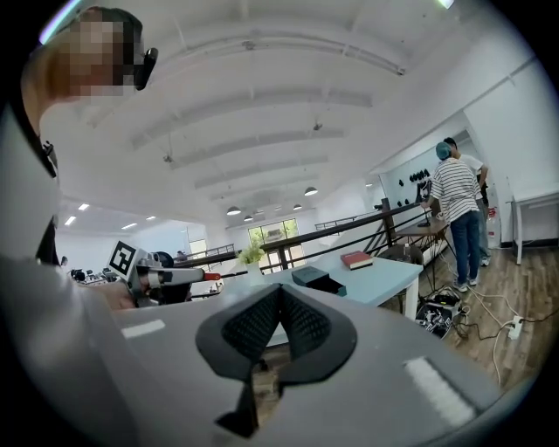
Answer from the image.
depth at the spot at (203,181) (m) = 4.6
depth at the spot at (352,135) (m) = 3.6
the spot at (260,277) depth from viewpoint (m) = 0.7
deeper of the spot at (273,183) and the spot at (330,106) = spot at (273,183)
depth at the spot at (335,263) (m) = 1.0
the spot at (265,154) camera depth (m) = 4.2
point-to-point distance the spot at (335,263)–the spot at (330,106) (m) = 3.5
